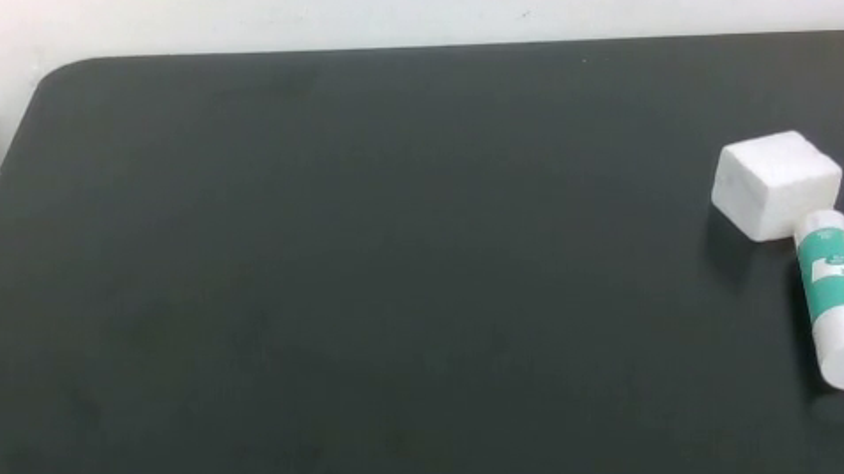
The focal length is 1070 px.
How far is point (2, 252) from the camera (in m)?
0.44
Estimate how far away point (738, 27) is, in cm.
60.4
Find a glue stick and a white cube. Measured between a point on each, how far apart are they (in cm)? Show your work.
Glue stick: at (839, 298), depth ~ 37.4 cm
White cube: at (774, 183), depth ~ 41.8 cm
Offset in the image plane ~ 4.7 cm
Depth offset = 41.8 - 37.4 = 4.4 cm
Total distance = sqrt(offset in the image plane**2 + depth offset**2) = sqrt(4.7**2 + 4.4**2) = 6.4 cm
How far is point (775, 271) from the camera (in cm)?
41.5
